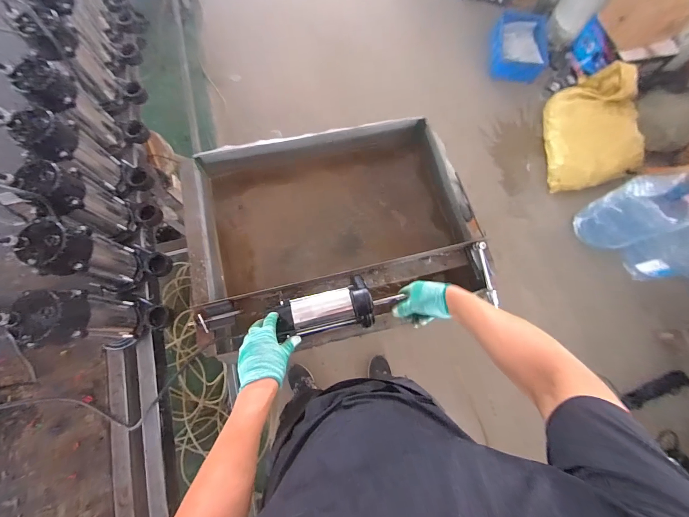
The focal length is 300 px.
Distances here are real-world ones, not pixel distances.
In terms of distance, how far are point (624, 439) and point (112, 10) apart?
57.85 inches

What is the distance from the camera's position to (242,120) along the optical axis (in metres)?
1.828

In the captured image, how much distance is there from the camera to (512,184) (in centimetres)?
192.7

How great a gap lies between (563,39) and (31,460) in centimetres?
281.5

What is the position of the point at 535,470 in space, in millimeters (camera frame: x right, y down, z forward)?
(171, 189, 268)

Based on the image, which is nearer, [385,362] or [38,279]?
[38,279]

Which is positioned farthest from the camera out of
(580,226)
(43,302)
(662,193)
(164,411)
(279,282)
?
(580,226)

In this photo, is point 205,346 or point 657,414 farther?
point 657,414

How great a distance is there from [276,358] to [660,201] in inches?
64.31

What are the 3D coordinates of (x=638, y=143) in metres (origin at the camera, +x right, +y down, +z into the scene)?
(1.429, -0.561, 1.461)

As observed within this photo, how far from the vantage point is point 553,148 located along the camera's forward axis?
1623 millimetres

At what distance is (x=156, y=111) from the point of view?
6.014ft

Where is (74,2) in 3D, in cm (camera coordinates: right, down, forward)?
(-66.9, -63.3, 74.3)

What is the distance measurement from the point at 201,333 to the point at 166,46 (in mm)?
1954

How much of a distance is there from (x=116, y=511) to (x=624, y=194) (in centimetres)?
196.3

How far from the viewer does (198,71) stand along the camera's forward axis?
1731 millimetres

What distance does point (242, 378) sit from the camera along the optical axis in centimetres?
53.5

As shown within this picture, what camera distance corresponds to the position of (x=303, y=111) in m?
2.050

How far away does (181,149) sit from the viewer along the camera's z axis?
1.634 m

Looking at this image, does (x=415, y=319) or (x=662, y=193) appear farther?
(x=662, y=193)

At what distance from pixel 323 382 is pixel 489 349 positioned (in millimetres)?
1010

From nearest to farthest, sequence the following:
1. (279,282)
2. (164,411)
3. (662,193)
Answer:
1. (164,411)
2. (279,282)
3. (662,193)

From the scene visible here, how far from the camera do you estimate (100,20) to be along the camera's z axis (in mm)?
862
